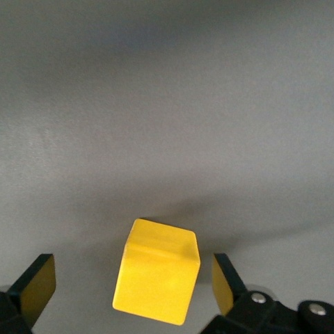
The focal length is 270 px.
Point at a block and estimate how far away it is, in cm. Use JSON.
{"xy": [158, 282], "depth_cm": 16.7}
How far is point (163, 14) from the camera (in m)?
0.20
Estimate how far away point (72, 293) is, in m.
0.24
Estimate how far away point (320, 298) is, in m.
0.22
